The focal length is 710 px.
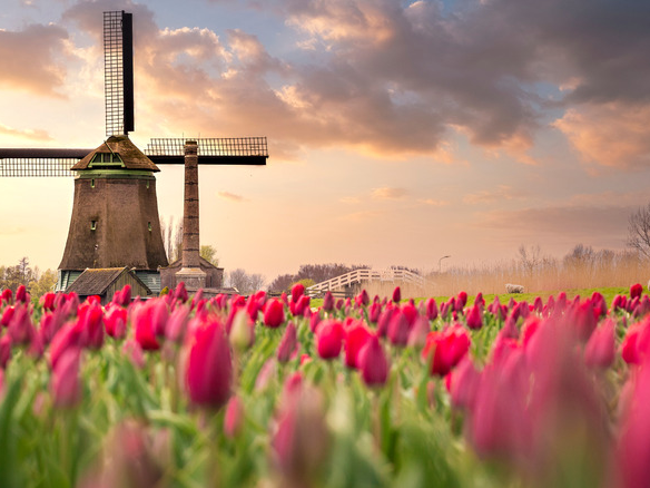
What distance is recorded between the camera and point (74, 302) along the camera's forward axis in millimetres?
4459

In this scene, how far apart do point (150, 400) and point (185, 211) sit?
3177 cm

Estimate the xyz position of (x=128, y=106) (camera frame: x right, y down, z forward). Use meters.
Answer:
(-10.02, -7.02, 36.59)

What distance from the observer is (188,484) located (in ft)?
3.56

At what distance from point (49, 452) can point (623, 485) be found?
1.37m

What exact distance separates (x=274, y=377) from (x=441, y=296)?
1977cm

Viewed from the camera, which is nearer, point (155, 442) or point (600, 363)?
point (155, 442)

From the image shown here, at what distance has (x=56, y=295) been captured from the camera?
5635 mm

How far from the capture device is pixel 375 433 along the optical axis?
1.59m

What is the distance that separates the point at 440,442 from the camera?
141 centimetres

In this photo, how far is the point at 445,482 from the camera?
3.89 ft

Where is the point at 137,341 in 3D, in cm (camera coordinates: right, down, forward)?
(-65, 34, 249)

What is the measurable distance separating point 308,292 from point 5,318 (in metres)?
37.9

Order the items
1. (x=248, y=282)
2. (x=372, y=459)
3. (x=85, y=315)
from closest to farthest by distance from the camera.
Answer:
1. (x=372, y=459)
2. (x=85, y=315)
3. (x=248, y=282)

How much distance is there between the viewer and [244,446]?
1369 mm

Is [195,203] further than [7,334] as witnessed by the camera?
Yes

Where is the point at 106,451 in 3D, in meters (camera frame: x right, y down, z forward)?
(-0.37, 0.35, 1.22)

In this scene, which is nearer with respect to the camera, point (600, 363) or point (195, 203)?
point (600, 363)

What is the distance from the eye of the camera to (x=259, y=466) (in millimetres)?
1253

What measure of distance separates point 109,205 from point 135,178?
1814 millimetres

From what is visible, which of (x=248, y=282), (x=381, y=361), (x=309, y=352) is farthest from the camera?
(x=248, y=282)

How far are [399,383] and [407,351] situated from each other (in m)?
0.98

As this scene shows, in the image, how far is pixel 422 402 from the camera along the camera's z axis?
1.75 meters
